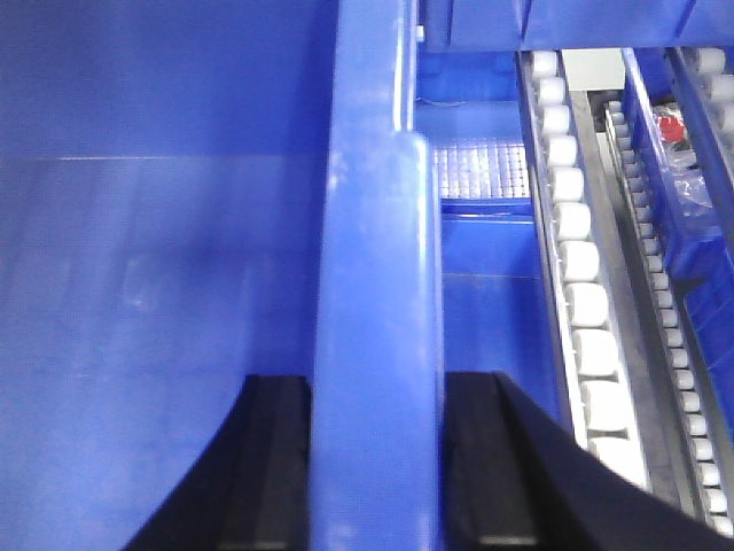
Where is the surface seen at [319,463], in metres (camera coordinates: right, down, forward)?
(-0.007, 0.032, 0.090)

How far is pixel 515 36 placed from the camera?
1.688ft

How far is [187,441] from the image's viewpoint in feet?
0.839

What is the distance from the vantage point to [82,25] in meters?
0.235

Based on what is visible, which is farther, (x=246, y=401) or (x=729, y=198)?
(x=729, y=198)

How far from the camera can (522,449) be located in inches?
3.43

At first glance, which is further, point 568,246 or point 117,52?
point 568,246

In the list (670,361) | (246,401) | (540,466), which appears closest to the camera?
(540,466)

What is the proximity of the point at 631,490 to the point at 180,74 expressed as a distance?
0.246 metres

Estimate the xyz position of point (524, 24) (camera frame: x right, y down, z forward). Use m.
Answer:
(0.141, -0.206, 0.506)

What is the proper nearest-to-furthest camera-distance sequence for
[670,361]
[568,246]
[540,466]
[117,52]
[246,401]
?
[540,466] → [246,401] → [117,52] → [568,246] → [670,361]

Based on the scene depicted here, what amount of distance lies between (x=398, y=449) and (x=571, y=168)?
16.61 inches

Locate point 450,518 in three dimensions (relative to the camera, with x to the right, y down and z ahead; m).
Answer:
(0.013, 0.039, 0.084)

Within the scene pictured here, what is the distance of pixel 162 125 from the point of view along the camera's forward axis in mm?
293

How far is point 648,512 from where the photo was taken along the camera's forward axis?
0.068 m

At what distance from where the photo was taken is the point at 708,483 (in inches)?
31.77

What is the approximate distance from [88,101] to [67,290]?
0.096 meters

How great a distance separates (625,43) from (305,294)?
40.9cm

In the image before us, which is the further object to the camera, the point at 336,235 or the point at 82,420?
the point at 82,420

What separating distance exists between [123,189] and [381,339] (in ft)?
0.849

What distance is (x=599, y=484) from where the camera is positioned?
0.243 ft

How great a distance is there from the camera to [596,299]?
1.302ft

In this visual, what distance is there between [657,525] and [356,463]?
4.3cm
